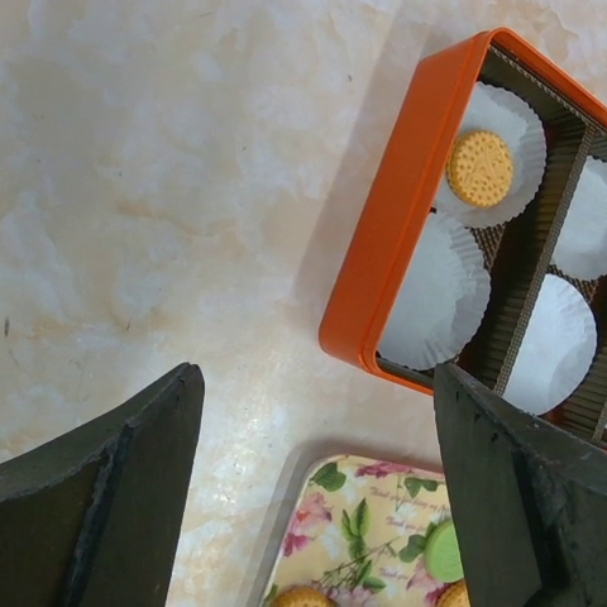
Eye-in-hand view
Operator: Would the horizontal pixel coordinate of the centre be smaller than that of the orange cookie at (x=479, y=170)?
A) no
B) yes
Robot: B
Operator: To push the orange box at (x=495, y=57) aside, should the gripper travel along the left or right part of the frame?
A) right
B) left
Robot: A
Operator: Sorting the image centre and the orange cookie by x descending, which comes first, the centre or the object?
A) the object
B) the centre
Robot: A
